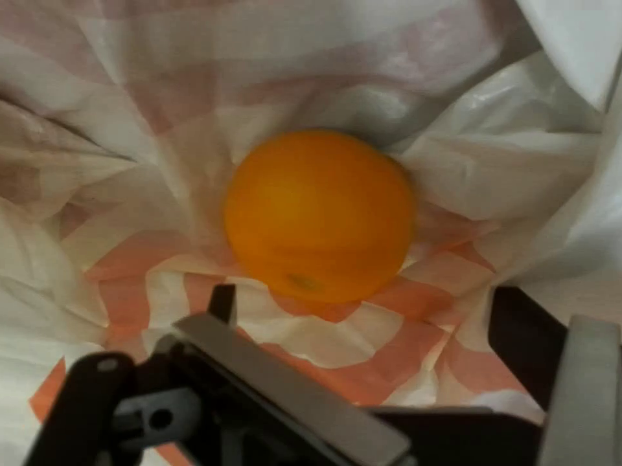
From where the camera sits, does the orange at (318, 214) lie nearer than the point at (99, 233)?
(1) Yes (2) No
(1) Yes
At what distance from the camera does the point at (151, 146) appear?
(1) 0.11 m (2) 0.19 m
(2) 0.19 m
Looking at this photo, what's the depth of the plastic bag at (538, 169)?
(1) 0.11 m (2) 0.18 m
(2) 0.18 m
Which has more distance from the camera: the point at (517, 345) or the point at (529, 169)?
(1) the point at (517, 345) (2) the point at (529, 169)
(2) the point at (529, 169)
